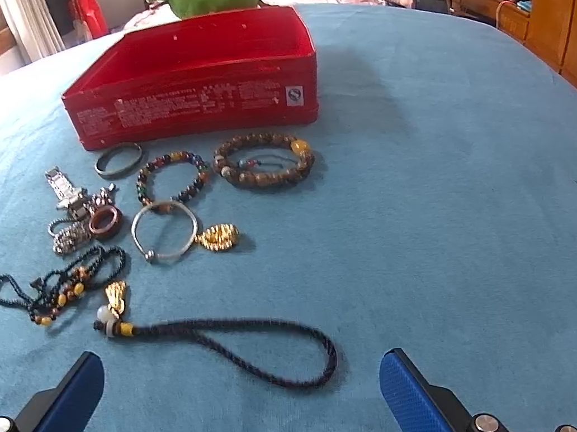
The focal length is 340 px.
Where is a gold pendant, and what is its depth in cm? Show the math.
Position in the image: (220, 238)
Edge pixels: (197, 237), (239, 237)
Size in the image = 239 − 197 = 42 px
True size ≈ 2.9 cm
Distance = focal length × true size / size in the image = 340 × 2.9 / 42 = 23.5 cm
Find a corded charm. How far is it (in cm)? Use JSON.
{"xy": [242, 349], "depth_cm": 17.7}
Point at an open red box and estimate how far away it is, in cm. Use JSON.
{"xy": [197, 109], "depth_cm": 28.7}
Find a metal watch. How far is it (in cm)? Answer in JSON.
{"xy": [69, 193], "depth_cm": 28.1}
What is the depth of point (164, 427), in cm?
15.7
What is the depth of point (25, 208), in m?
0.284
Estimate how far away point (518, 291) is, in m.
0.167
